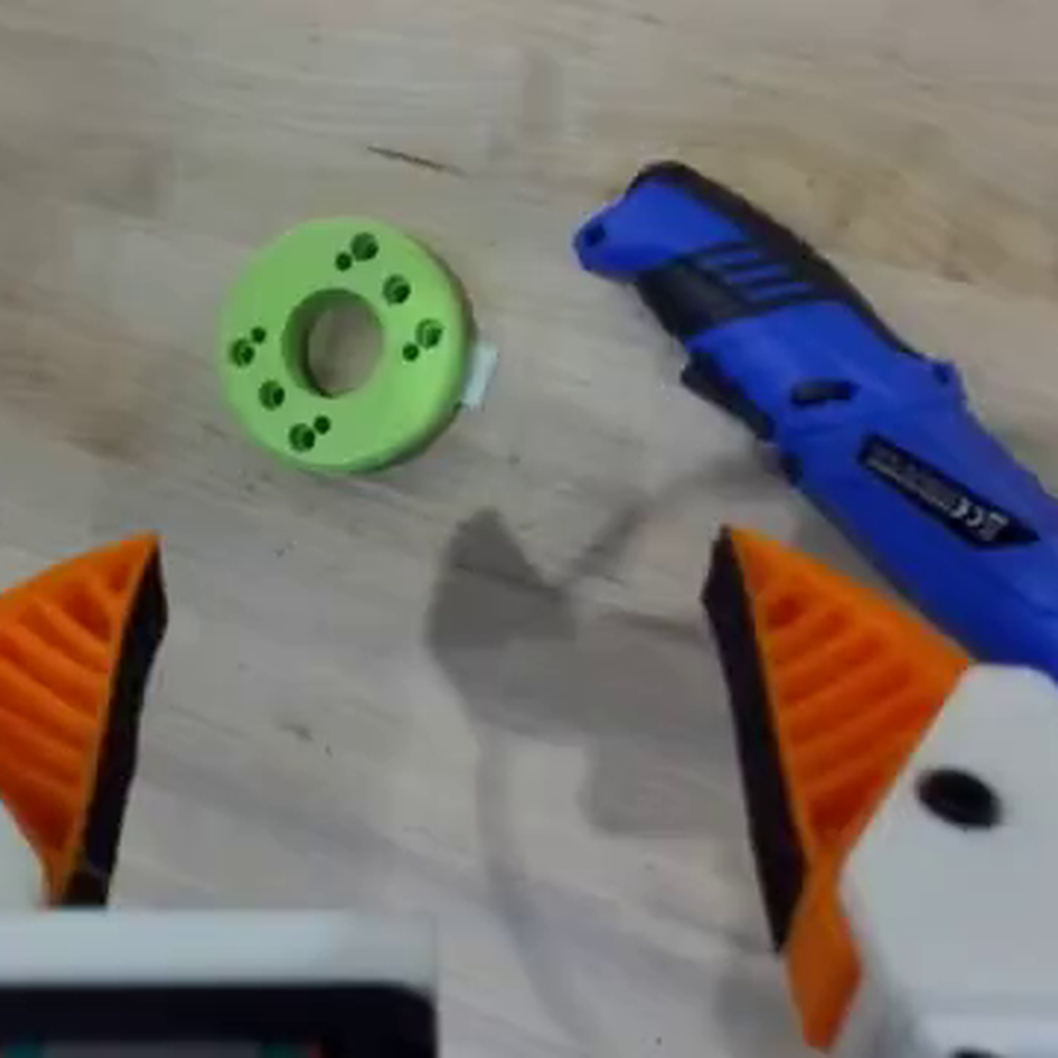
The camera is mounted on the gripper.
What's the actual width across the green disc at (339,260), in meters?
0.090 meters
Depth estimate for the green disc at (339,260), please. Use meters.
0.375 meters
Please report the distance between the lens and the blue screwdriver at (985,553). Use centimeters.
29.8 centimeters
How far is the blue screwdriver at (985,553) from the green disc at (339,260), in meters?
0.224 meters
